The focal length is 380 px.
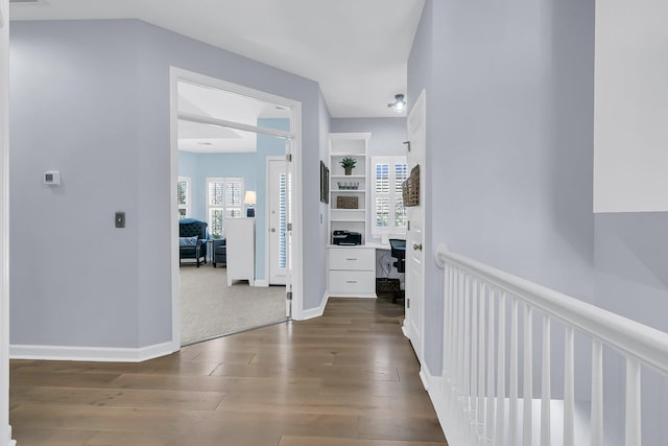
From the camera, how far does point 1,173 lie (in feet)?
5.50

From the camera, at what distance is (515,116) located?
2420 mm

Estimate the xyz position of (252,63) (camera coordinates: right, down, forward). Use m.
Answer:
(-0.80, -1.56, 3.71)

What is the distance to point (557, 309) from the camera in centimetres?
99

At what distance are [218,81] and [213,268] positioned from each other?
5.18 m

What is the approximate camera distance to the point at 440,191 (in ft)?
8.13

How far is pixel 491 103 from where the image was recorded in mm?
2443

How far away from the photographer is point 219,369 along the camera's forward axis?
2.84 metres

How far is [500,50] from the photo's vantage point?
95.4 inches

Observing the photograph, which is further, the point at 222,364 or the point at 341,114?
the point at 341,114

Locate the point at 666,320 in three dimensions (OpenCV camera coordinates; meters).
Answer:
(1.77, 0.52, 2.02)

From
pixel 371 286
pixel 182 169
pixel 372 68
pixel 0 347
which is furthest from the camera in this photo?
pixel 182 169

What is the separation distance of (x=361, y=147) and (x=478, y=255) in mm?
3618

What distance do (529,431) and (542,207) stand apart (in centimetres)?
159

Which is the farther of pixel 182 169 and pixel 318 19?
pixel 182 169

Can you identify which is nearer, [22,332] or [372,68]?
[22,332]

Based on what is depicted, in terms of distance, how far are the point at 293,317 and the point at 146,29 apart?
2976mm

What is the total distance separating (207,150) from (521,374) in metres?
8.62

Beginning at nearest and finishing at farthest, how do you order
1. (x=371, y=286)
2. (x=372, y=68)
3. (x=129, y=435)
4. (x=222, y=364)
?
(x=129, y=435)
(x=222, y=364)
(x=372, y=68)
(x=371, y=286)

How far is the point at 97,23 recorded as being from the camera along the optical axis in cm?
298

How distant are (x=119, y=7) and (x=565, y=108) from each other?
3.20m

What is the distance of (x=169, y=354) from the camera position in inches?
123

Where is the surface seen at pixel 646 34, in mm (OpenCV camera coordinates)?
(1644, -988, 1993)
